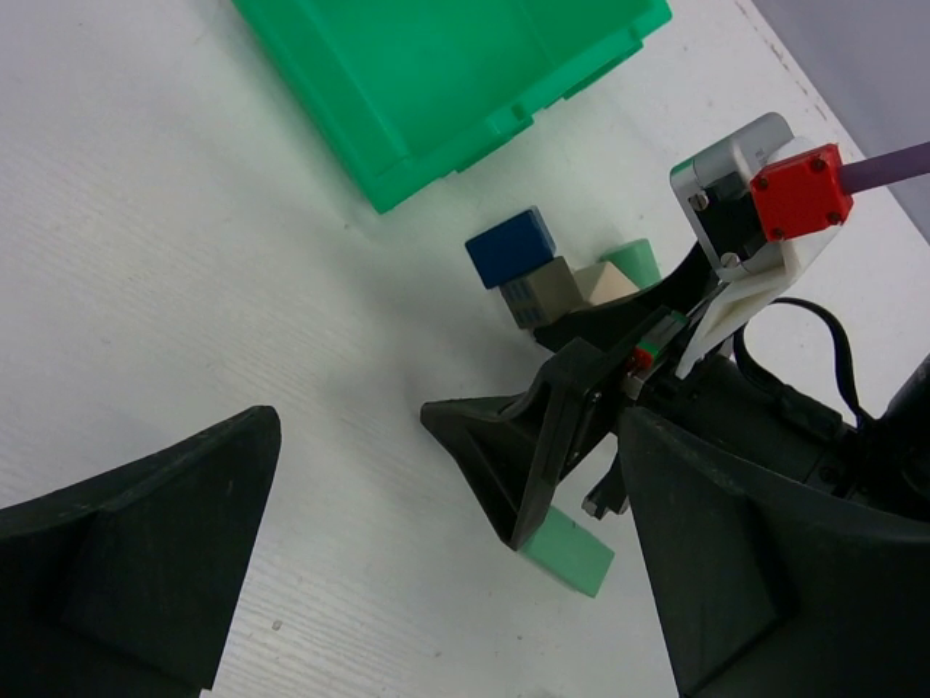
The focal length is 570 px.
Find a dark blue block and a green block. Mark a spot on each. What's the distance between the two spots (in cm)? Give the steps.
Dark blue block: pixel (518, 246), depth ≈ 30.6 cm
Green block: pixel (563, 548), depth ≈ 31.4 cm
Difference across the image ≈ 16.8 cm
Depth difference = 31.4 − 30.6 = 0.8 cm
Distance = √(difference across the image² + depth difference²) = √(16.8² + 0.8²) = 16.8 cm
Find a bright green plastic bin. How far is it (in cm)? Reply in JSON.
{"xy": [414, 87], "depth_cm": 30.1}
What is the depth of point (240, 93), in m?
0.26
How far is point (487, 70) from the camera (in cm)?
32.3
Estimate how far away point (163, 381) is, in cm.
23.3
